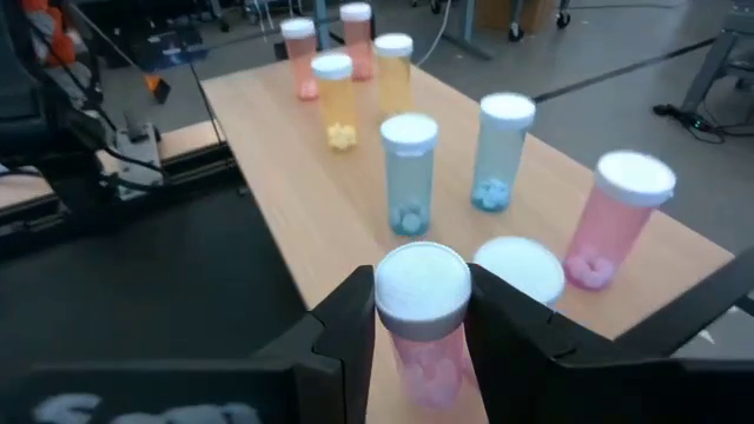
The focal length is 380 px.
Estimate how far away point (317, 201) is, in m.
0.239
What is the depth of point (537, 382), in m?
0.061
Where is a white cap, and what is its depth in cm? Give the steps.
Pixel: (422, 276)
Edge pixels: (422, 242), (422, 340)
Size in the image = 340 - 242 = 98 px
Physical size ≈ 2.7 cm
Distance from the camera = focal length * physical size / size in the image = 380 * 2.7 / 98 = 10.5 cm
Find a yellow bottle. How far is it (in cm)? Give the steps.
Pixel: (331, 65)
Edge pixels: (329, 54), (349, 147)
Size in the image = sqrt((349 - 329)^2 + (147 - 54)^2) = 95 px
Physical size ≈ 6.5 cm
Distance from the camera = focal length * physical size / size in the image = 380 * 6.5 / 95 = 26.0 cm
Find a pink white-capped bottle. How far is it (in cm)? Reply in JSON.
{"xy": [297, 28], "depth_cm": 30.5}
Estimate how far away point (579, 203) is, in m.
0.224
